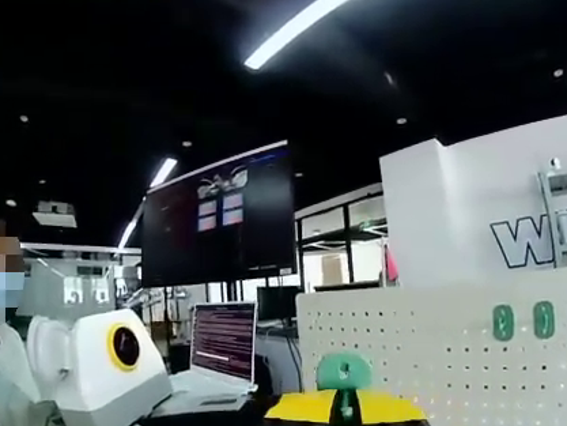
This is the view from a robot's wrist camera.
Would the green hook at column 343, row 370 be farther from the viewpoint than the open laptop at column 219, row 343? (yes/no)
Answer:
no
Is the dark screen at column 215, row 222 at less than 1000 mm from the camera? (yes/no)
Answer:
yes
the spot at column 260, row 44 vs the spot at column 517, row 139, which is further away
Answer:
The spot at column 517, row 139 is deeper.
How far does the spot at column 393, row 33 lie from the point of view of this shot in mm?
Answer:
Looks like 1831 mm.
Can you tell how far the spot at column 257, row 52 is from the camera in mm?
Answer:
It's 1614 mm away.
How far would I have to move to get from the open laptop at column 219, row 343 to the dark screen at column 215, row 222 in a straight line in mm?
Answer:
Straight line: 366 mm.
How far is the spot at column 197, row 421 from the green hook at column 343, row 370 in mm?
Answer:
I get 88 mm.
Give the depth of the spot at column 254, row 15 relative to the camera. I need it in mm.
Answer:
About 1658 mm.
